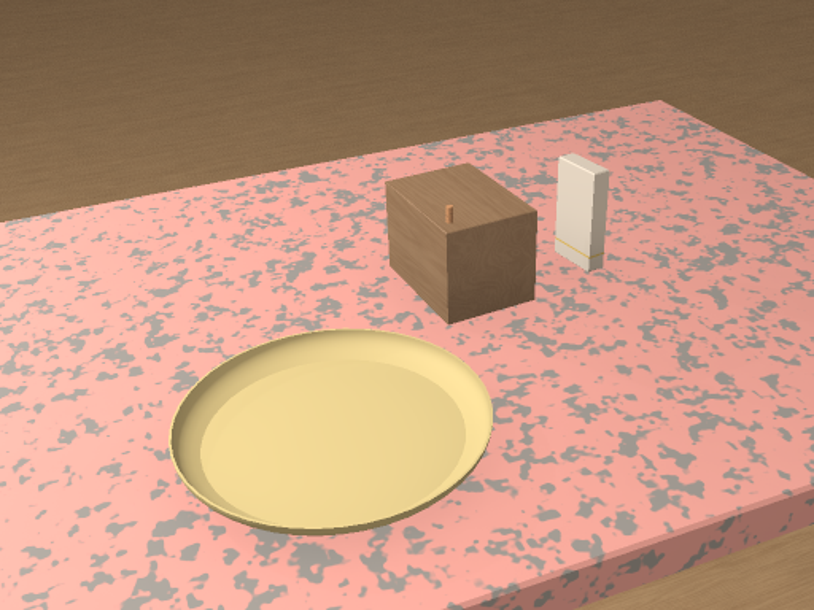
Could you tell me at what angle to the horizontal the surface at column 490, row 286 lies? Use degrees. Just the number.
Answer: 90
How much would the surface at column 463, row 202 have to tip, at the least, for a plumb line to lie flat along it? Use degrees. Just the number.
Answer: 90
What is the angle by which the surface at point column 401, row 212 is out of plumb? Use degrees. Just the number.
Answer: 0
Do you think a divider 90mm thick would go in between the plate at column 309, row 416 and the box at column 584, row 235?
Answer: Yes
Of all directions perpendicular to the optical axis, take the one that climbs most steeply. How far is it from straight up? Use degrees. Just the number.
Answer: 31
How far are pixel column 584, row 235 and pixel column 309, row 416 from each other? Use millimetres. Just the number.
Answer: 245
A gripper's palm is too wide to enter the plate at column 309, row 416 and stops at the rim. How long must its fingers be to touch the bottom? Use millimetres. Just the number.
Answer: 14
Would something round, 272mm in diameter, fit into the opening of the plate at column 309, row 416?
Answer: No
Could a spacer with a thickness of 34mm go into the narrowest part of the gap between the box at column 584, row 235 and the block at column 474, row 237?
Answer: Yes
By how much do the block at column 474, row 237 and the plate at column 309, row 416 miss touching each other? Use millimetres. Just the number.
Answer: 45
